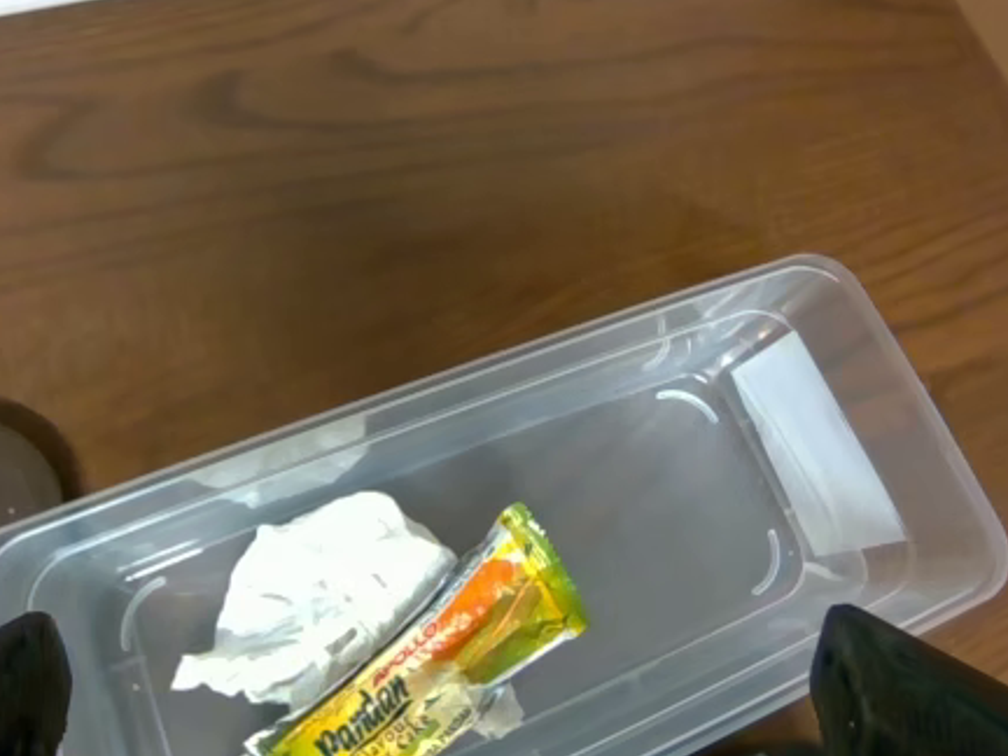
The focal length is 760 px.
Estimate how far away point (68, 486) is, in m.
0.322
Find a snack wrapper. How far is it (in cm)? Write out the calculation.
Position in the image: (502, 614)
Opposite edges: (395, 641), (473, 722)
Size in the image = sqrt((473 - 395)**2 + (722 - 641)**2) = 112 px
True size ~ 4.2 cm
Depth = focal length * true size / size in the image = 760 * 4.2 / 112 = 28.5 cm
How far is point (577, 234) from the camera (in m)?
0.384
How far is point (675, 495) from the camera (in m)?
0.346
